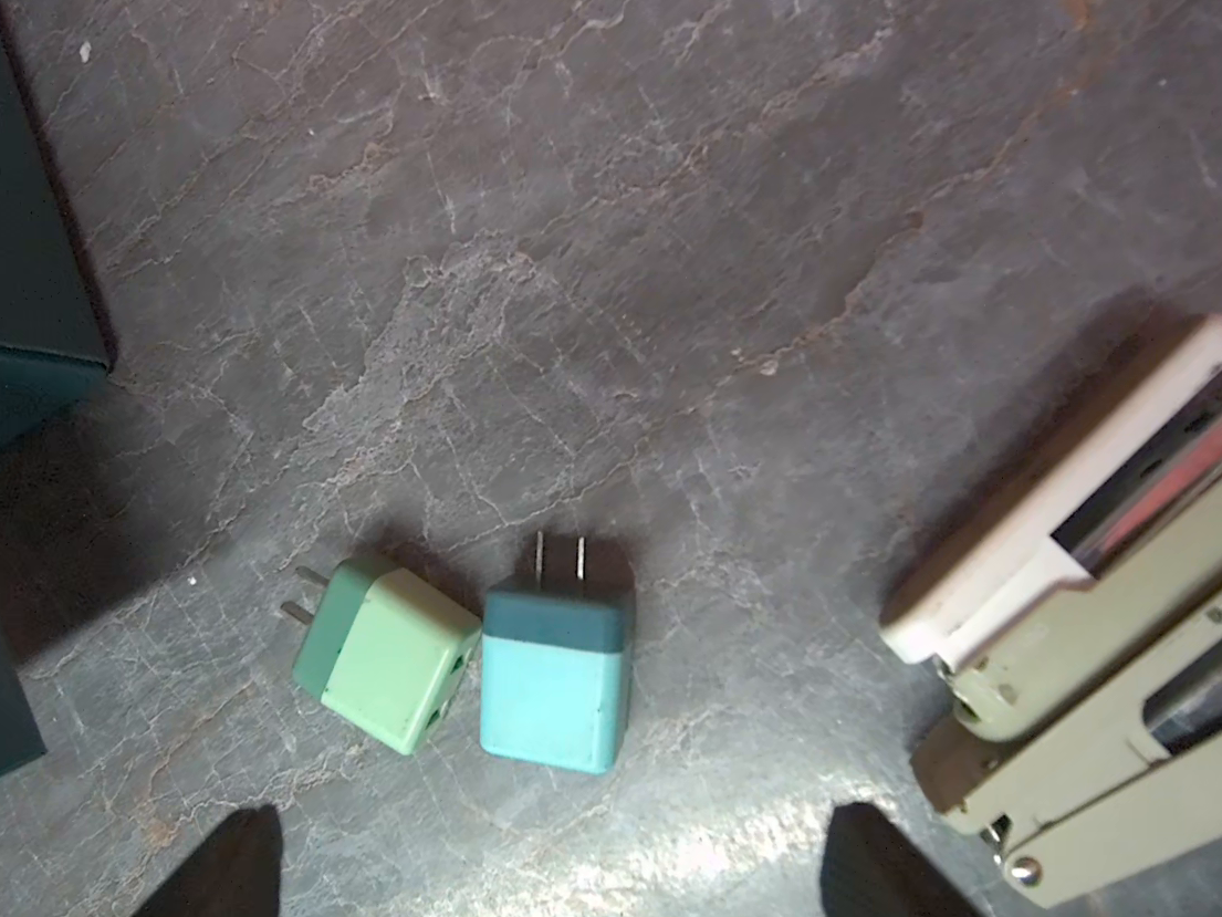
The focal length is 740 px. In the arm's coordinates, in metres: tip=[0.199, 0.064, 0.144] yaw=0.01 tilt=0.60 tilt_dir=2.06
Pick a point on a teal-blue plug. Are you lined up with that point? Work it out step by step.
Teal-blue plug: pixel (556, 675)
Where the gripper would land if lowered vertically: (678, 640)
Offset right in the picture ≈ -0.030 m
Offset up in the picture ≈ -0.006 m
Picture right, in the arm's axes = (cos(yaw), sin(yaw)) = (cos(0.01), sin(0.01)) = (1.000, 0.010)
Picture up, in the arm's axes = (-sin(yaw), cos(yaw)) = (-0.010, 1.000)
Move = offset right · picture right + offset up · picture up = -0.030 · (1.000, 0.010) + (-0.006) · (-0.010, 1.000) = (-0.030, -0.006) m
Target = tip + move = (0.199, 0.064) + (-0.030, -0.006) = (0.169, 0.058) m
Distance to move = √((-0.030)² + (-0.006)²) = 0.031 m
Lined up (within 0.02 m)? 0.031 ≥ 0.02, so no
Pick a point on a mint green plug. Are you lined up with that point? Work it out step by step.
Mint green plug: pixel (388, 652)
Where the gripper would land if lowered vertically: (678, 640)
Offset right in the picture ≈ -0.082 m
Offset up in the picture ≈ -0.003 m
Picture right, in the arm's axes = (cos(yaw), sin(yaw)) = (cos(0.01), sin(0.01)) = (1.000, 0.010)
Picture up, in the arm's axes = (-sin(yaw), cos(yaw)) = (-0.010, 1.000)
Move = offset right · picture right + offset up · picture up = -0.082 · (1.000, 0.010) + (-0.003) · (-0.010, 1.000) = (-0.082, -0.004) m
Target = tip + move = (0.199, 0.064) + (-0.082, -0.004) = (0.117, 0.060) m
Distance to move = √((-0.082)² + (-0.004)²) = 0.082 m
Lined up (within 0.02 m)? 0.082 ≥ 0.02, so no
